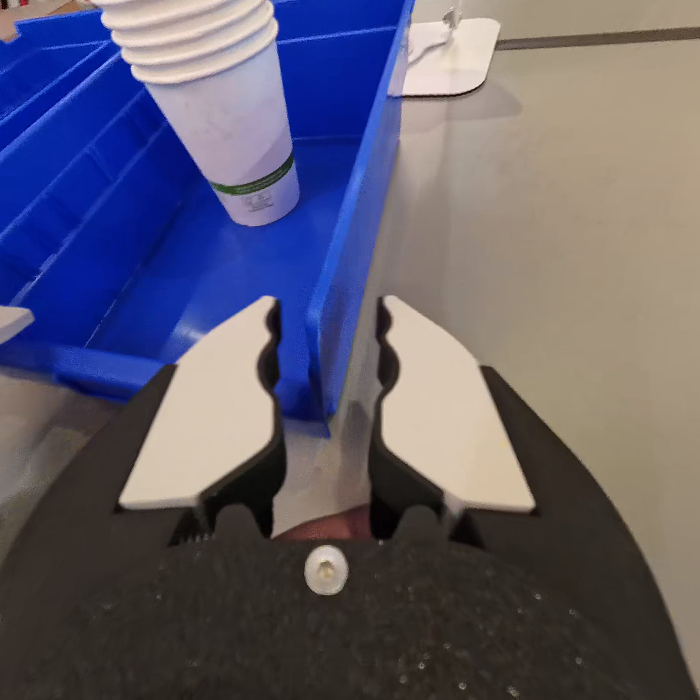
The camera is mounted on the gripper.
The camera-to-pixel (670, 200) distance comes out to 23 centimeters.
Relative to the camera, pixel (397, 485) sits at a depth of 7 centimeters.
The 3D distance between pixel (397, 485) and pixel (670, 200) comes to 28 centimeters.
